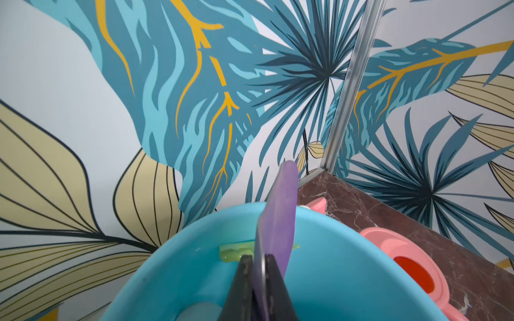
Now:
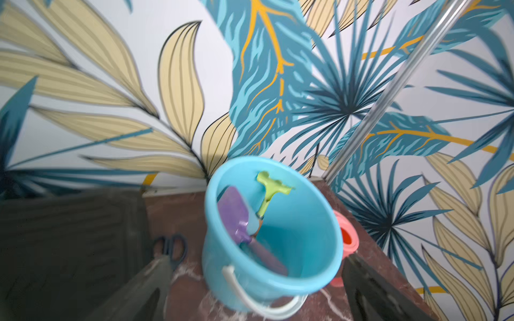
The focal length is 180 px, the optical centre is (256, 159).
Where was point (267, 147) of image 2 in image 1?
[239, 168]
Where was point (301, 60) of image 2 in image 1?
[233, 14]
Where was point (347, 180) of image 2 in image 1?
[352, 158]
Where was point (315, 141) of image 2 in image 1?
[299, 129]
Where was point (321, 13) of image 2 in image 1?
out of view
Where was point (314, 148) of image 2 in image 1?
[300, 138]
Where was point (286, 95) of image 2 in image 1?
[233, 81]
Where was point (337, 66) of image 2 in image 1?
[293, 11]
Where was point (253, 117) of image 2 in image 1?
[194, 136]
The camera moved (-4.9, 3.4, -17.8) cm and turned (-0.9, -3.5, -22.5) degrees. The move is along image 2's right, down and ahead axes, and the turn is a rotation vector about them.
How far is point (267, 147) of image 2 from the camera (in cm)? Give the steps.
In image 1: (239, 168)
Lens distortion: small
Corrected for the turn = (239, 168) rotated by (0.9, 3.5, 22.5) degrees = (248, 160)
Disparity in x = 248 - 267 = -19 px
Pixels from centre = 248 - 256 = -8 px
Depth = (focal length · move right - pixels from centre · move ahead) / disparity = (180 · (-4.9) - (-8) · (-17.8)) / (-19) = (-882 - 142.4) / (-19) = -1024.4 / (-19) = 53.9 cm
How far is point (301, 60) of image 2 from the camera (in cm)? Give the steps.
In image 1: (233, 14)
Lens distortion: small, but non-square pixels can throw off triangulation
Estimated depth ≈ 41.2 cm
